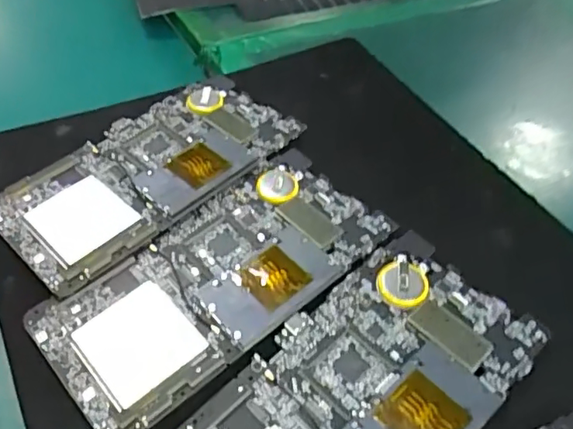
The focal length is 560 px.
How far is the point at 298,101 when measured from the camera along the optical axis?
342mm

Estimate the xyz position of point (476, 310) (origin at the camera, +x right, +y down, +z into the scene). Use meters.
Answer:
(0.075, 0.038, 0.235)

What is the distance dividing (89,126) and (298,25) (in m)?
0.170

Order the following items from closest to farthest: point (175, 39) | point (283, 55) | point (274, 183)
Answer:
point (274, 183) < point (283, 55) < point (175, 39)

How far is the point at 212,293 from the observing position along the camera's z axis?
0.756 ft

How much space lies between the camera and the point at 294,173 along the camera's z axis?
0.277m

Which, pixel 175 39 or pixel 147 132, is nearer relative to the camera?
pixel 147 132

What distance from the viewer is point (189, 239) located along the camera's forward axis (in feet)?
0.820

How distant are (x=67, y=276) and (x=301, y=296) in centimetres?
9.9

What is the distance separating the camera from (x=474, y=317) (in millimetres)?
234

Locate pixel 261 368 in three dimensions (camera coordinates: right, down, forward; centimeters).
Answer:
(-1.0, 6.0, 21.7)

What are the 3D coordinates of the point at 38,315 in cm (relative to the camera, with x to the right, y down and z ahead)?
(-10.4, 4.2, 22.1)

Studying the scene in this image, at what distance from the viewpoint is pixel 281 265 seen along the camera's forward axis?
243 mm

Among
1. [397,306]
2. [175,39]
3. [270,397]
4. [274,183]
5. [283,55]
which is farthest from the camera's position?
[175,39]

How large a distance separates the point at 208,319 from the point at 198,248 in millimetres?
36

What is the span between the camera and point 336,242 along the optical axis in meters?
0.252

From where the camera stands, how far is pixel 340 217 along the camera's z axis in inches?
10.37

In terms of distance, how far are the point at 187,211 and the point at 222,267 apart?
34mm

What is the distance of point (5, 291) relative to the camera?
0.230 meters

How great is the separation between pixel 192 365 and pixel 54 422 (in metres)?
0.058

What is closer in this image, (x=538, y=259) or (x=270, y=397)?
(x=270, y=397)

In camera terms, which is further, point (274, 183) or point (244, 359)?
point (274, 183)

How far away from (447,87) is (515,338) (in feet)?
1.163
